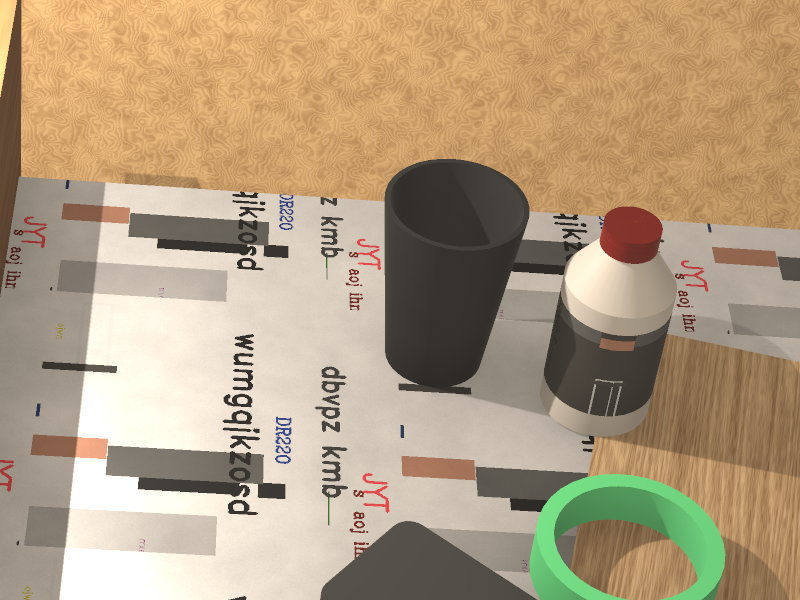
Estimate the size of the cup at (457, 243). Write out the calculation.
Real span ≈ 12.1 cm
Edge pixels: (457, 159), (457, 384)
Span in the image = 384 - 159 = 225 px
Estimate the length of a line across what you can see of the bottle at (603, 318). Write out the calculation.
Real span ≈ 5.7 cm
Edge pixels: (557, 308), (666, 333)
Span in the image = √((666 - 557)² + (333 - 308)²) = 112 px
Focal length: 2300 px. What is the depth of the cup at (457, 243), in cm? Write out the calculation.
Distance from the camera = focal length × real span / span in the image = 2300 × 12.1 / 225 = 123.7 cm
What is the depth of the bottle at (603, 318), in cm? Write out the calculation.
Distance from the camera = focal length × real span / span in the image = 2300 × 5.7 / 112 = 117.1 cm
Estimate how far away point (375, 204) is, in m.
1.342
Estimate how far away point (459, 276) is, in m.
1.167
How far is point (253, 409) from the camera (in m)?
1.201
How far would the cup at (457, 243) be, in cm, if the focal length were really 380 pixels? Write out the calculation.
Distance from the camera = focal length × real span / span in the image = 380 × 12.1 / 225 = 20.4 cm
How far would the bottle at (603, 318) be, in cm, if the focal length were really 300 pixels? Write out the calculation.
Distance from the camera = focal length × real span / span in the image = 300 × 5.7 / 112 = 15.3 cm
